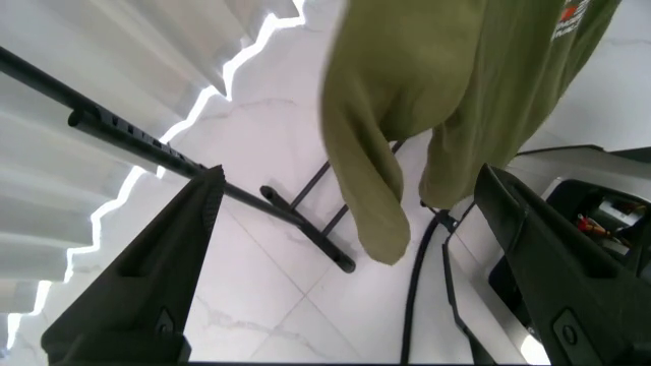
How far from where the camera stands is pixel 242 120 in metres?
1.250

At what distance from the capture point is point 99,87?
3.321ft

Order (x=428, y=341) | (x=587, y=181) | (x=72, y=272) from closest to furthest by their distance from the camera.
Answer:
(x=587, y=181), (x=428, y=341), (x=72, y=272)

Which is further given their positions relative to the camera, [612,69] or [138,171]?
[138,171]

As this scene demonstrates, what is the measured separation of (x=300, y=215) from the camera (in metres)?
1.066

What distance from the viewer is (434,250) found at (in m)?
0.924

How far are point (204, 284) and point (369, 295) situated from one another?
0.550 m

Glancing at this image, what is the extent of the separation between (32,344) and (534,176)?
1.726m

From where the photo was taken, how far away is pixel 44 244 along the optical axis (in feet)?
3.733

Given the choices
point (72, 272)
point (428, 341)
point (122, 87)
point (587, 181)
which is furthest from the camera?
point (72, 272)

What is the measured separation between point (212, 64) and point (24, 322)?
1.225m

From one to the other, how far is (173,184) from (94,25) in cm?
56.8

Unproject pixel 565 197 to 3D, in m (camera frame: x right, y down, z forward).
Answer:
(0.478, 0.028, 0.640)

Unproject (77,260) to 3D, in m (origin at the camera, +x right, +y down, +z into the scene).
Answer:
(-0.948, 0.301, 1.263)

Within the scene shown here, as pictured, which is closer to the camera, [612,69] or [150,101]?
[612,69]

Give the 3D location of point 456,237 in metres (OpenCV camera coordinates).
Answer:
(0.278, 0.112, 0.683)

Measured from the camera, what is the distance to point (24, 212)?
105.0 centimetres

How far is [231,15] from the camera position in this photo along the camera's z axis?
1177 millimetres

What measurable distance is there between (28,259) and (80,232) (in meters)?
0.168

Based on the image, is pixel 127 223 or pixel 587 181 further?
pixel 127 223

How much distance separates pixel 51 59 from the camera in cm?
88.2

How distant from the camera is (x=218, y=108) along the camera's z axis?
1298mm

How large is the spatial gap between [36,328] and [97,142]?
0.783 m
